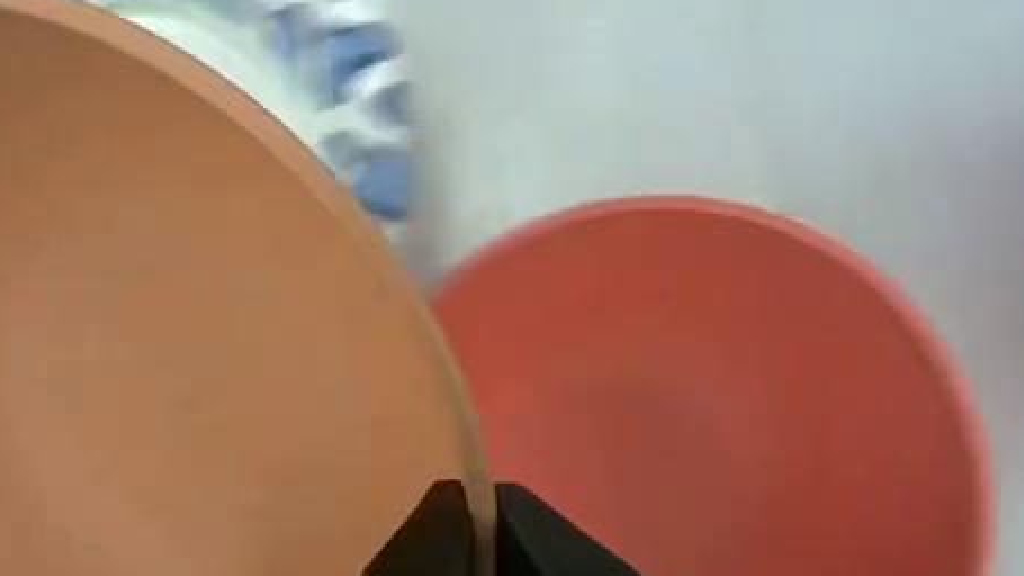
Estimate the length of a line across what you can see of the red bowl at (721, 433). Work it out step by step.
Real span ≈ 14.0 cm
Opposite edges: (496, 243), (986, 574)
Span in pixels = √((986 - 496)² + (574 - 243)²) = 591 px
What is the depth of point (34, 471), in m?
0.138
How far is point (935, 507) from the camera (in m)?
0.179
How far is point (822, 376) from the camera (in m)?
0.195
